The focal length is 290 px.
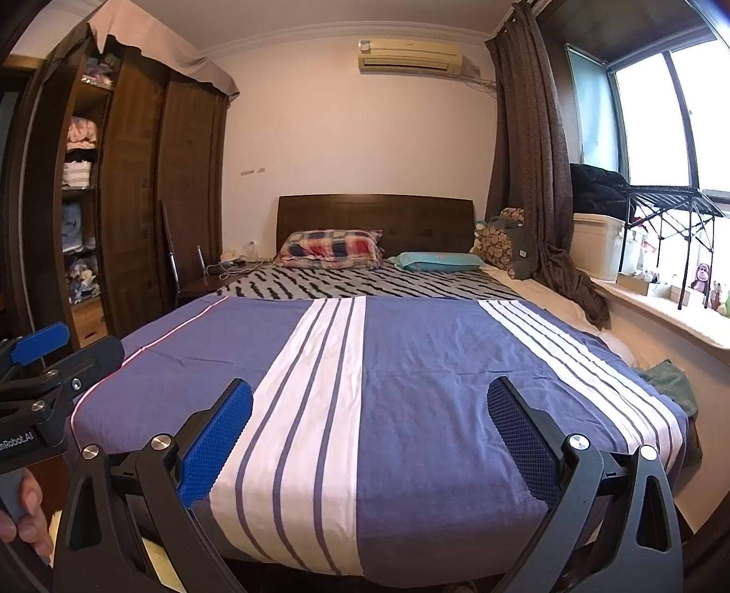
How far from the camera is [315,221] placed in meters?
2.103

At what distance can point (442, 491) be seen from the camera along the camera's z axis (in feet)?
0.960

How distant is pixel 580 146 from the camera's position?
1307mm

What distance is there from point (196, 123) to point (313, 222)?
4.105 feet

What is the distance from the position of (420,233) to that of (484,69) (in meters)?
1.588

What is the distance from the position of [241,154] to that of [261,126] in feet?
0.956

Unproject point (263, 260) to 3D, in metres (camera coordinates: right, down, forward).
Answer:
(-0.809, -0.289, 2.228)

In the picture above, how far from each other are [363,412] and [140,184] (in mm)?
1766

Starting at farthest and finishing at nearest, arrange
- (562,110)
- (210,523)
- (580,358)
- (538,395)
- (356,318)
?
(562,110) > (356,318) > (580,358) > (538,395) > (210,523)

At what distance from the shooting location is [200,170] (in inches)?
73.09

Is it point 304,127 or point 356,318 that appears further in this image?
point 304,127

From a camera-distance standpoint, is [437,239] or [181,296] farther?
[437,239]

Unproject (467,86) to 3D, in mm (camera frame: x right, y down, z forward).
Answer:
(822, -1710, 1810)

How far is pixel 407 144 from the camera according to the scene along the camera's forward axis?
1.995 metres

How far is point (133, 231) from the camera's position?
1267 mm

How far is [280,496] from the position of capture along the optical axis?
289 millimetres

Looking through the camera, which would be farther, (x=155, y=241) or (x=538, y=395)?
(x=155, y=241)

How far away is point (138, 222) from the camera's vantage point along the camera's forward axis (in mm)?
1300

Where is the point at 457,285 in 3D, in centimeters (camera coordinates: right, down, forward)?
(46.7, -5.6, 142.1)

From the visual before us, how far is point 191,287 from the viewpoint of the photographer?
1600mm

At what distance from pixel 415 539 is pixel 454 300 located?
0.961m

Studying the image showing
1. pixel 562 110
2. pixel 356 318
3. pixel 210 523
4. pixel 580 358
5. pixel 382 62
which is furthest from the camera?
pixel 382 62

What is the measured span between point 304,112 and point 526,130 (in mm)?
1643
